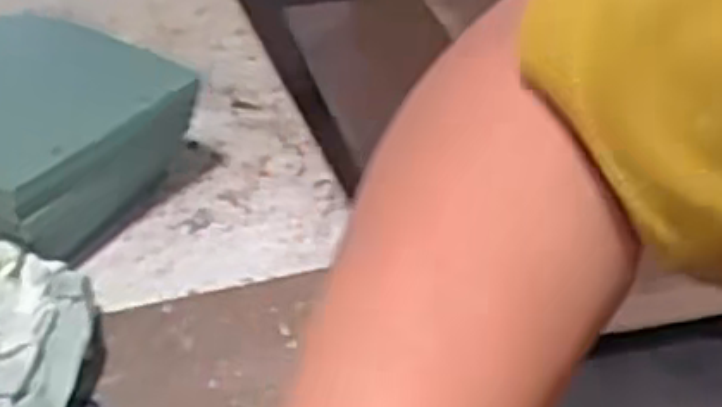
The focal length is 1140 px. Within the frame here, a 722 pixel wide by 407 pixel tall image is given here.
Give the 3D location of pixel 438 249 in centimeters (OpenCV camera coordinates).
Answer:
(1.9, 1.2, 28.7)

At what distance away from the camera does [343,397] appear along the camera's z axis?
0.27 meters

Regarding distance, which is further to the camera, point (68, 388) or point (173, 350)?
point (173, 350)

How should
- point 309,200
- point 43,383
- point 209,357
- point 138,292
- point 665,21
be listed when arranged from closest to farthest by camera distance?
point 665,21
point 43,383
point 209,357
point 138,292
point 309,200

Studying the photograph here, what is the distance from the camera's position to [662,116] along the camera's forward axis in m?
0.27

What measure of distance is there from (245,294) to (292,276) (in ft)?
0.09

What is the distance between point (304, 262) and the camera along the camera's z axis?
677mm

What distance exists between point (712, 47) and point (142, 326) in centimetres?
41.8

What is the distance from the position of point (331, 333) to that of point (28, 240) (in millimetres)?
388

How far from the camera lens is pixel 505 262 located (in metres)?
0.28

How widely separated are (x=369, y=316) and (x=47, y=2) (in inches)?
30.70

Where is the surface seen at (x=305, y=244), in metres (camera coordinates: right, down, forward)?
(-0.033, 0.025, 0.688)

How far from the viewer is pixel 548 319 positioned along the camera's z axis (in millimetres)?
281

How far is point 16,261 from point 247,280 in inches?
5.43

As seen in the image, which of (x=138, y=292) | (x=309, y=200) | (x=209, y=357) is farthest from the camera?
(x=309, y=200)

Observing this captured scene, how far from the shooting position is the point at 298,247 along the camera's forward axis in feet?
2.25

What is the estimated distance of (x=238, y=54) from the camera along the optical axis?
885 mm

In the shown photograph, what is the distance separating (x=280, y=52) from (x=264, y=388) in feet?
7.04

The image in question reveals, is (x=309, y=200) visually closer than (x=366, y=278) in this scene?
No

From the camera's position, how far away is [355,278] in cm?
29.2

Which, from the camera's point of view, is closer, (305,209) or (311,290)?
(311,290)

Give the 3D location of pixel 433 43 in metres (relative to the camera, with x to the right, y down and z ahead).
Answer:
(0.167, -0.368, 2.677)

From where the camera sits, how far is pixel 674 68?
0.27 metres
